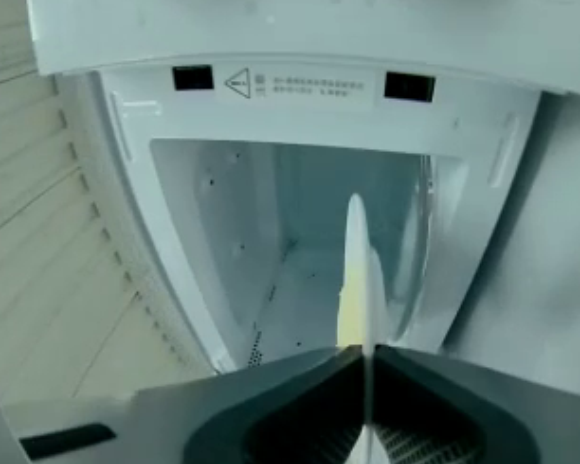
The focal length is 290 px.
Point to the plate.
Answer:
[359, 271]

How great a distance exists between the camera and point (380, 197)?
420 mm

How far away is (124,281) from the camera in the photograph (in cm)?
249.8

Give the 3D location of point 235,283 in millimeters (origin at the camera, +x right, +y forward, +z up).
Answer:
(-57, 309, -54)

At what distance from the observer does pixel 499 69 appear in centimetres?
6.9

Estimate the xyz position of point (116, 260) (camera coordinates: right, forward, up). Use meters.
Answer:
(-1.473, 2.387, -0.248)

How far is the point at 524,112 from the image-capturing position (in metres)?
0.09

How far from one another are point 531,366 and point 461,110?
13.5cm

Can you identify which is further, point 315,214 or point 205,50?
point 315,214

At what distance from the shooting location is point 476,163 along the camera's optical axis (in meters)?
0.11

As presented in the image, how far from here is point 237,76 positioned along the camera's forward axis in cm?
12.0

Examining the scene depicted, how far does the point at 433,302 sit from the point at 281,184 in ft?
1.00

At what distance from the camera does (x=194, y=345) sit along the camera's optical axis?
130.54 inches

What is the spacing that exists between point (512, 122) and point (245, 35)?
0.12 metres

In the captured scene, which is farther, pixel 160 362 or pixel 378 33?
pixel 160 362

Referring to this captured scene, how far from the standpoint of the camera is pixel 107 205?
2.16 meters

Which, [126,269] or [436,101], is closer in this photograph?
[436,101]

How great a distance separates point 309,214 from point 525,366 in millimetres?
378
